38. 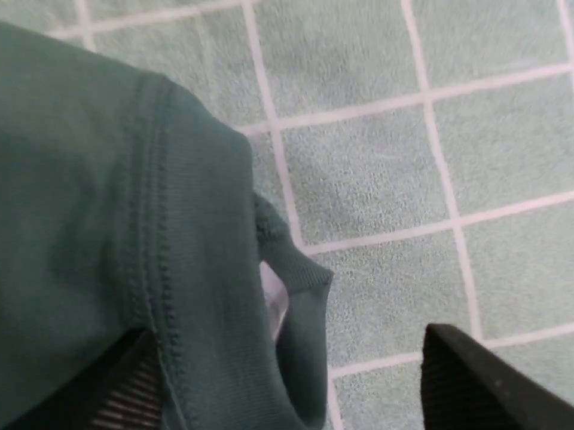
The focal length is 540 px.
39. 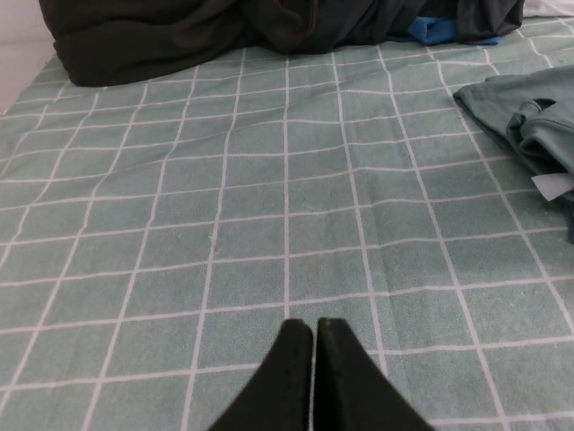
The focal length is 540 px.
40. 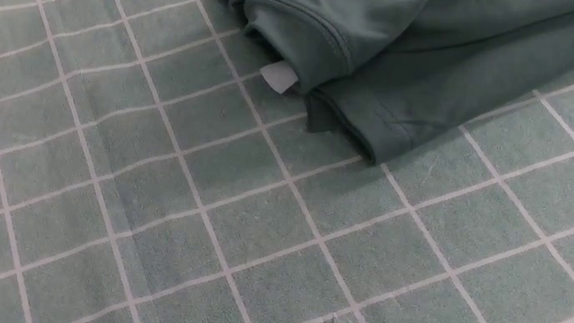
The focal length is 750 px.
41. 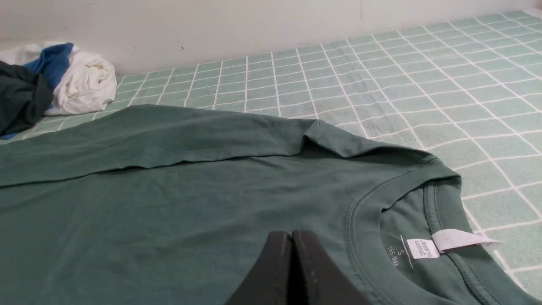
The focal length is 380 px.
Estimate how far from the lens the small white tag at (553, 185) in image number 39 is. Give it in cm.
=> 29.7 cm
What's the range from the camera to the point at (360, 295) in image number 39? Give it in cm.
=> 29.5 cm
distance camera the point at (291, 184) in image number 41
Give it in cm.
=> 39.1 cm
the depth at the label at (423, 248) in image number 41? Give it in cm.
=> 29.5 cm
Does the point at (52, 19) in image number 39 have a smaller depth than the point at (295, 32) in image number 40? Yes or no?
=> No
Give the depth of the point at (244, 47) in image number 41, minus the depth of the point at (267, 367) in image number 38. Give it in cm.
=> 65.6 cm
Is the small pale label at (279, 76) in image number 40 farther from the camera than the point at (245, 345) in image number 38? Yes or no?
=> Yes
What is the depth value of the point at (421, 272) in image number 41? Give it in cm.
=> 27.8 cm
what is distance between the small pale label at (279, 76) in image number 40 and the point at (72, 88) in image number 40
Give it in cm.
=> 12.7 cm
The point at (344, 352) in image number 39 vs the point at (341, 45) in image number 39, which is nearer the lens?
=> The point at (344, 352) in image number 39
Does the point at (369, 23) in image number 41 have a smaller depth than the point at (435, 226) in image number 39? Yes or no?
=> No
